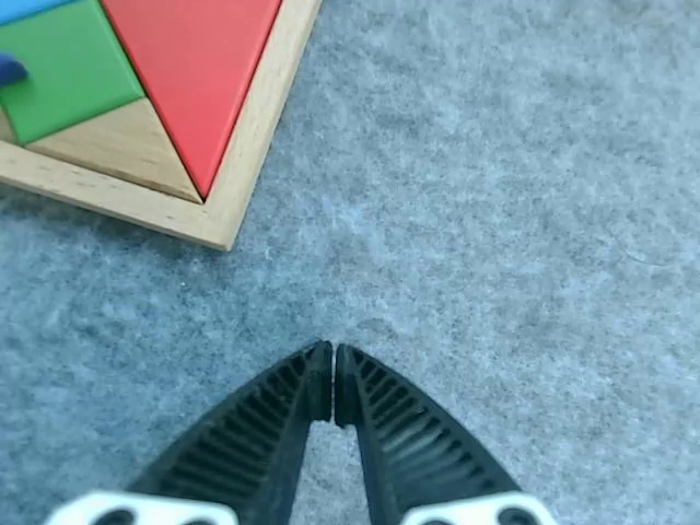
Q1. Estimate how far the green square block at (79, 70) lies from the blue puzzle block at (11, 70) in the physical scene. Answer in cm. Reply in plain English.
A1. My estimate is 1.6 centimetres.

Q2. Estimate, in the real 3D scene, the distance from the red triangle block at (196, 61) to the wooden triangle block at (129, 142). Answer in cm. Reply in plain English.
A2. Around 3.0 centimetres, point to point.

